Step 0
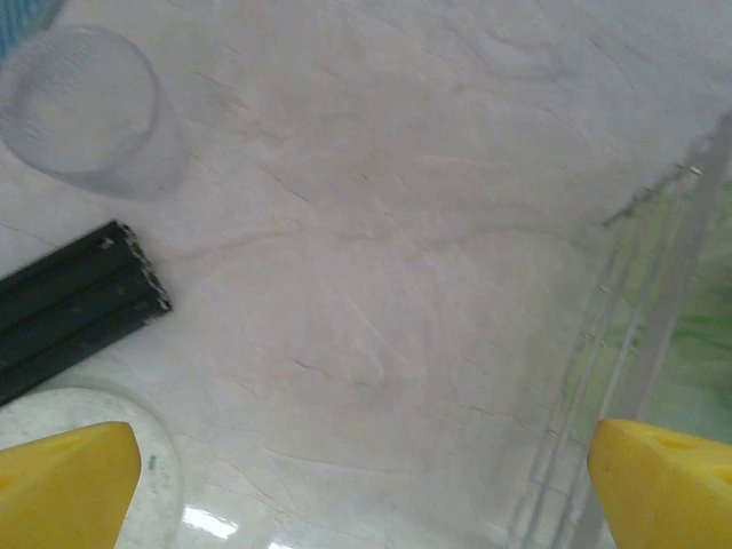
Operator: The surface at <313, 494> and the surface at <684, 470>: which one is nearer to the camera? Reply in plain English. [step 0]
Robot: The surface at <684, 470> is closer.
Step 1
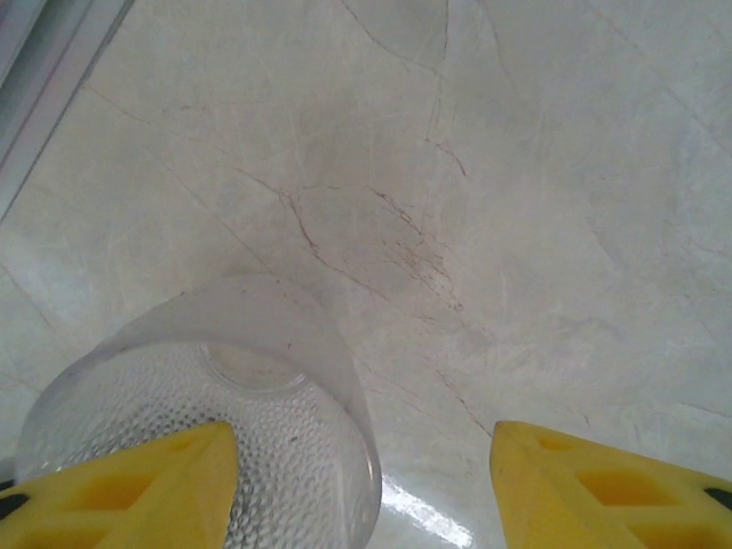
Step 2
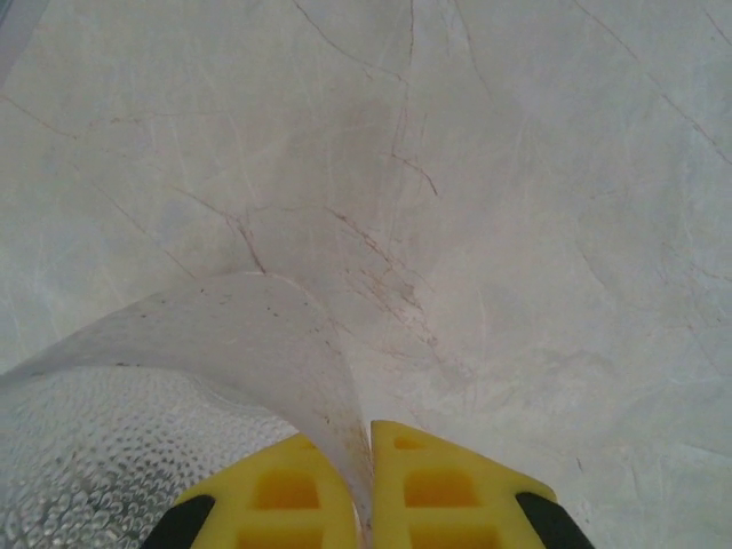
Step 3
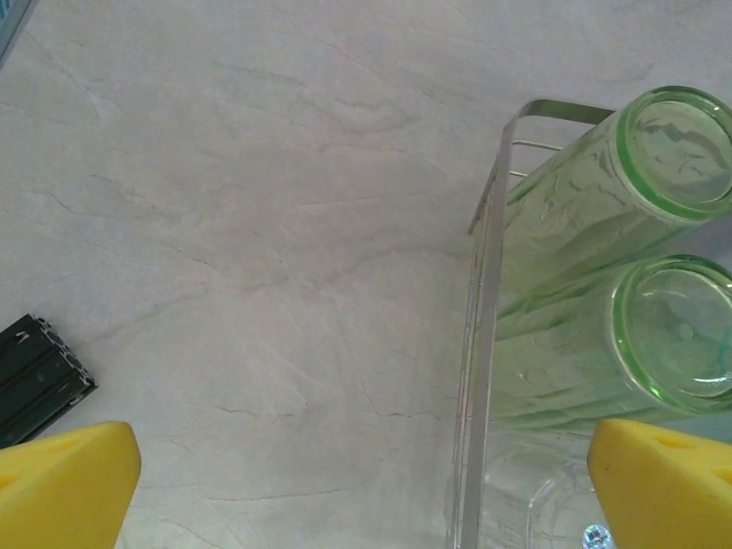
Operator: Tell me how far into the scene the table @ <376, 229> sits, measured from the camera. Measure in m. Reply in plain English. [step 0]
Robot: The table @ <376, 229> sits about 0.283m away.
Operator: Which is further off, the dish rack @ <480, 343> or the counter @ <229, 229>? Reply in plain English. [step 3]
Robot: The farther one is the counter.
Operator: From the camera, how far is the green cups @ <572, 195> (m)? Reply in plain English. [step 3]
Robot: I'd estimate 0.213m.
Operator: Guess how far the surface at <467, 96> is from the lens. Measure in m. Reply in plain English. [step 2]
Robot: Roughly 0.128m.
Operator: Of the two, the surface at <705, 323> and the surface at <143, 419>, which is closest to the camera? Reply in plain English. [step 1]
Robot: Looks like the surface at <143, 419>.
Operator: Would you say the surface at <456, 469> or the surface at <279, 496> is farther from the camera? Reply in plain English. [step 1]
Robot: Probably the surface at <456, 469>.
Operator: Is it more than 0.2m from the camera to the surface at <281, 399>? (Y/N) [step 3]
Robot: Y.
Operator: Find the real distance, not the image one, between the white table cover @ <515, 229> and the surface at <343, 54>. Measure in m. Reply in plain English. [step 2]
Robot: 0.072m
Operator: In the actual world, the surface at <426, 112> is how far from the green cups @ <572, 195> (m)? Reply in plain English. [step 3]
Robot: About 0.194m apart.
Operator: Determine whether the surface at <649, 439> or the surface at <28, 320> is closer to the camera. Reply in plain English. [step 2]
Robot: Going with the surface at <28, 320>.
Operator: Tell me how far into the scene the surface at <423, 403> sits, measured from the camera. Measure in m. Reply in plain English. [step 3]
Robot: That's 0.304m.
